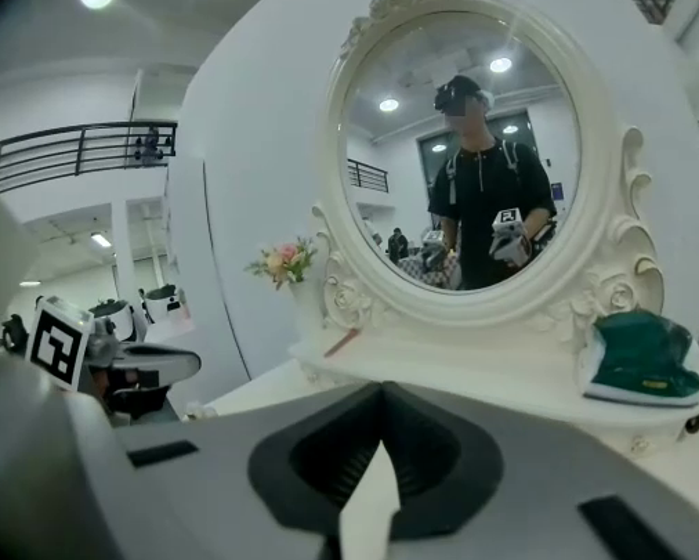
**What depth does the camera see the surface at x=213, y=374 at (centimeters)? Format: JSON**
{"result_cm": 132.6}

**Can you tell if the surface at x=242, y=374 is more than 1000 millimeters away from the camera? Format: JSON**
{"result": true}

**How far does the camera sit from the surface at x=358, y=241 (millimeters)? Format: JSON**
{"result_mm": 447}

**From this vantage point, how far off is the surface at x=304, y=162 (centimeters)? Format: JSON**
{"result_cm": 51.8}

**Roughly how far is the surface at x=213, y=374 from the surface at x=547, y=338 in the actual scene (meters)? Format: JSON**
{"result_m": 1.790}

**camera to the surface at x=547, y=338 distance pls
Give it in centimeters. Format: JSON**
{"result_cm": 23.1}

